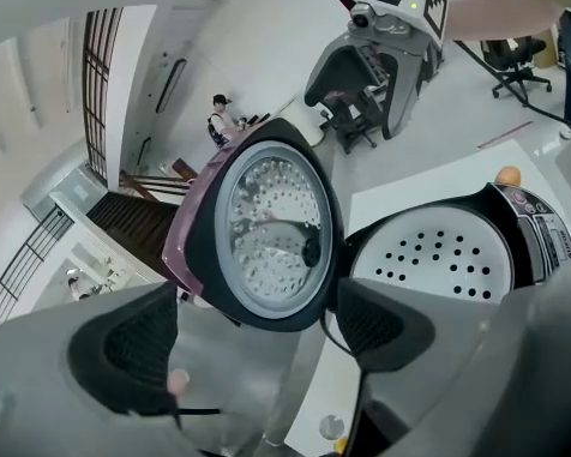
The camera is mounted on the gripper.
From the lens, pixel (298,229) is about 0.27 m away.
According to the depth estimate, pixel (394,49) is 0.12 m from the camera.
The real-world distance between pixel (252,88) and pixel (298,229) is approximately 2.92 m.
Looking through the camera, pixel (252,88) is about 2.21 m away.
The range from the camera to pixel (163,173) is 4.16 m.
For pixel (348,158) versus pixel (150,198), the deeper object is pixel (150,198).
